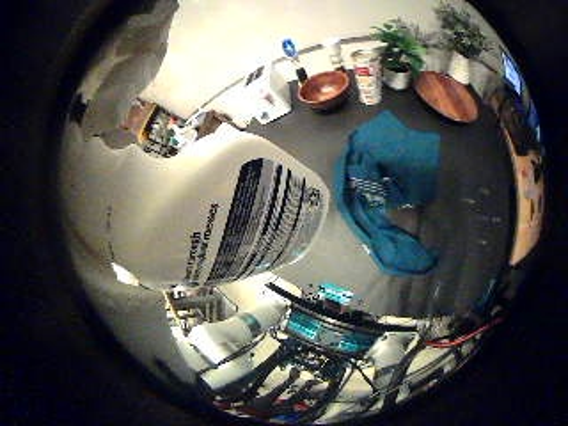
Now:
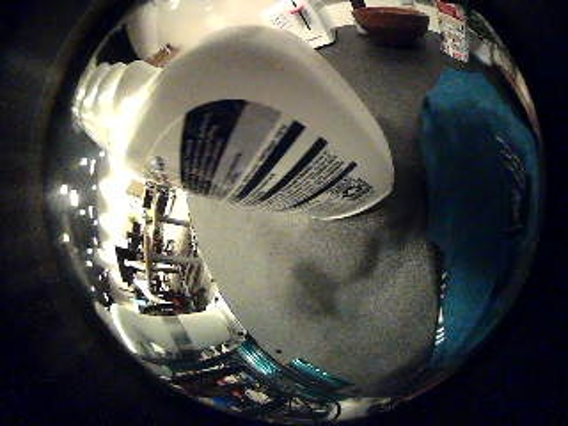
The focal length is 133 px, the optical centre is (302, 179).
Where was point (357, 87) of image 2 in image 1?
[310, 156]
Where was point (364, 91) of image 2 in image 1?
[313, 159]
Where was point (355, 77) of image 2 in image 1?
[308, 148]
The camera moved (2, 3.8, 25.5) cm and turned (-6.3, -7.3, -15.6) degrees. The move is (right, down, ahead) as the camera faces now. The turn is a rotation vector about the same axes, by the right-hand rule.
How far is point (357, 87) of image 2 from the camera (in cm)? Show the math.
In image 1: (310, 156)
Lens distortion: too large to triangulate
Depth by eye ≈ 17.5 cm
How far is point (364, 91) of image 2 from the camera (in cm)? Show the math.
In image 1: (313, 159)
Lens distortion: too large to triangulate
Depth by eye ≈ 16.7 cm
